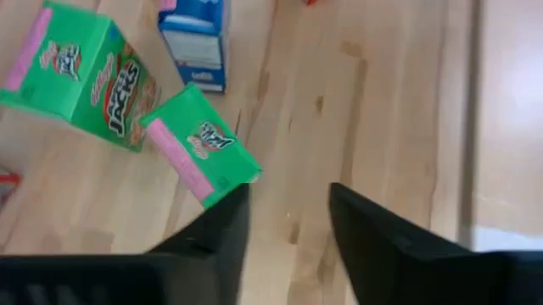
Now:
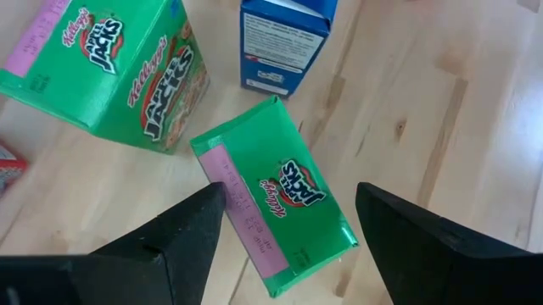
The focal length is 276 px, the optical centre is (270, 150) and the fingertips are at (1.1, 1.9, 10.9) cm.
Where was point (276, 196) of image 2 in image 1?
[200, 145]
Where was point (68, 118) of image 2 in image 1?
[50, 112]
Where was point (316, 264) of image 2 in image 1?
[233, 185]
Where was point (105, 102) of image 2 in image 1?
[74, 99]
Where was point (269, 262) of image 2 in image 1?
[201, 189]
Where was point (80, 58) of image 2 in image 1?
[53, 73]
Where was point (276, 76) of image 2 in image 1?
[206, 74]
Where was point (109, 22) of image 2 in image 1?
[70, 47]
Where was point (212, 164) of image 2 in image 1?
[154, 132]
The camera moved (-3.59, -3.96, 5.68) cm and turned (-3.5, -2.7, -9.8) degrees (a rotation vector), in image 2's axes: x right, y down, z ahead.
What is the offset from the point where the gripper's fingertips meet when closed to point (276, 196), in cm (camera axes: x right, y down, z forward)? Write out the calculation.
In image 1: (200, 145)
Lens distortion: small
Corrected for the turn = (200, 145) rotated by (3.5, 2.7, 9.8) degrees = (217, 118)
Shift in y = 118 - 196 = -78 px
Pixels from centre = 118 - 150 = -32 px
Depth = (focal length * move down - pixels from centre * move ahead) / shift = (276 * (-3.96) - (-32) * 5.68) / (-78) = (-1092.96 - (-181.76)) / (-78) = -911.2 / (-78) = 11.7 cm
Right of the camera = (x - centre x) * depth / focal length = (276 - 270) * 11.7 / 276 = 0.3 cm
Down from the camera = (y - centre y) * depth / focal length = (196 - 150) * 11.7 / 276 = 1.9 cm
From the fingertips = (right, down, depth) - fingertips = (0.3, 1.9, 11.7) - (1.1, 1.9, 10.9) = (-0.8, 0.0, 0.8) cm
Between the fingers? maybe
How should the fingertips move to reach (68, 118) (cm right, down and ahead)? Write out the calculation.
In image 1: (50, 112)
Lens distortion: small
Corrected for the turn = (50, 112) rotated by (3.5, 2.7, 9.8) degrees = (78, 61)
Shift in y = 61 - 118 = -57 px
Pixels from centre = 61 - 150 = -89 px
Depth = (focal length * move down - pixels from centre * move ahead) / shift = (276 * (-3.96) - (-89) * 5.68) / (-57) = (-1092.96 - (-505.52)) / (-57) = -587.44 / (-57) = 10.3 cm
Right of the camera = (x - centre x) * depth / focal length = (68 - 270) * 10.3 / 276 = -7.5 cm
Down from the camera = (y - centre y) * depth / focal length = (118 - 150) * 10.3 / 276 = -1.2 cm
From the fingertips = (right, down, depth) - fingertips = (-7.5, -1.2, 10.3) - (1.1, 1.9, 10.9) = (-8.6, -3.1, -0.6) cm
Between the fingers? no
